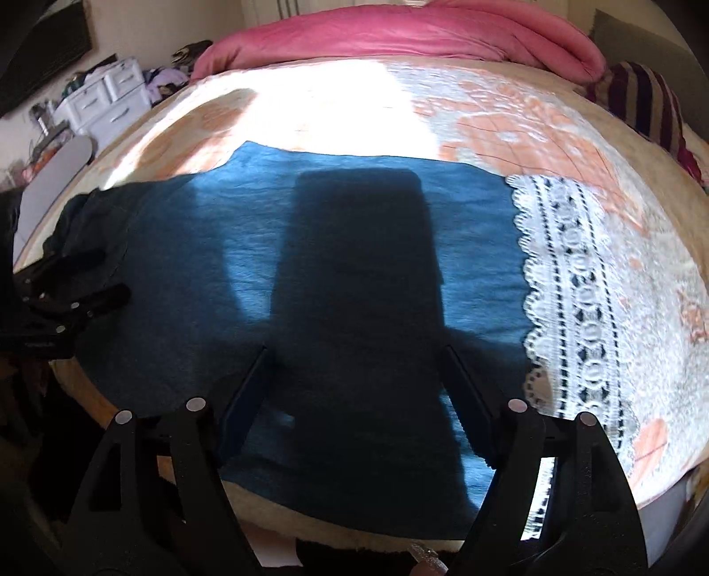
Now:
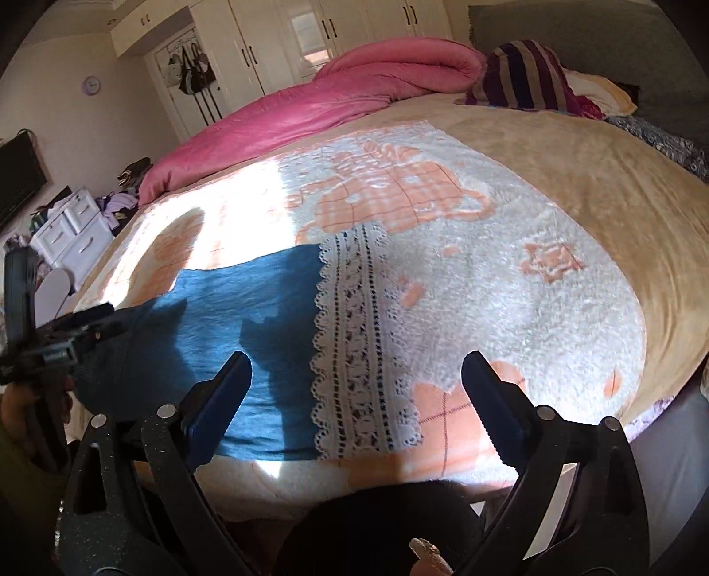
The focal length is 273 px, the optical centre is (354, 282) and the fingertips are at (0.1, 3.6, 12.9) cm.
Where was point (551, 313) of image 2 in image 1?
[692, 378]
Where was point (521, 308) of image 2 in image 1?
[678, 363]
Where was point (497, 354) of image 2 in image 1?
[664, 410]
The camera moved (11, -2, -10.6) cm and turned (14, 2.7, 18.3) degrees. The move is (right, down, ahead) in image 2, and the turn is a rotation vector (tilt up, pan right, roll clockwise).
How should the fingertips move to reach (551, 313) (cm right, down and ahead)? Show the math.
Match in image 1: (692, 378)
Lens distortion: too large to triangulate
Depth by eye ≈ 17.1 cm
Right of the camera ≈ 15.3 cm
Down from the camera ≈ 2.4 cm
From the fingertips = (right, down, depth) - fingertips = (15.3, 2.4, 17.1) - (0.1, 3.6, 12.9) = (15.2, -1.2, 4.2) cm
Between the fingers? no
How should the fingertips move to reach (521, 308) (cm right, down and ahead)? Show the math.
Match in image 1: (678, 363)
Lens distortion: too large to triangulate
Depth by eye ≈ 18.3 cm
Right of the camera ≈ 13.0 cm
Down from the camera ≈ 2.1 cm
From the fingertips = (right, down, depth) - fingertips = (13.0, 2.1, 18.3) - (0.1, 3.6, 12.9) = (12.9, -1.5, 5.4) cm
Between the fingers? no
